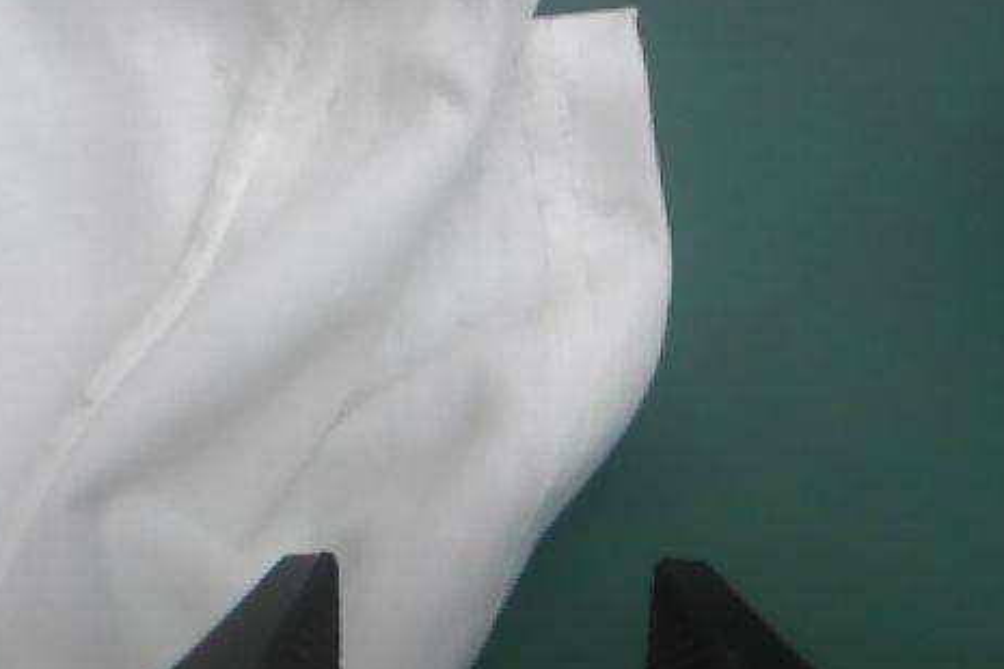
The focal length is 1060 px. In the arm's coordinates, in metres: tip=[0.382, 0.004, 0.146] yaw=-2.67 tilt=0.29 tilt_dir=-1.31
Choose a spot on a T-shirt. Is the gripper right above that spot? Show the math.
T-shirt: pixel (117, 212)
Going straight down, the gripper lands at: (469, 519)
Error right in the image: about -0.059 m
Error up in the image: about 0.049 m
Image right, in the arm's axes = (cos(yaw), sin(yaw)) = (cos(-2.67), sin(-2.67)) = (-0.891, -0.454)
Image up, in the arm's axes = (-sin(yaw), cos(yaw)) = (0.454, -0.891)
Move = error right * image right + error up * image up = -0.059 * (-0.891, -0.454) + 0.049 * (0.454, -0.891) = (0.075, -0.017) m
Goal = tip + move = (0.382, 0.004) + (0.075, -0.017) = (0.457, -0.013) m
Distance to move = sqrt(0.075^2 + (-0.017)^2) = 0.077 m
Lined up (within 0.02 m)? 0.077 >= 0.02, so no
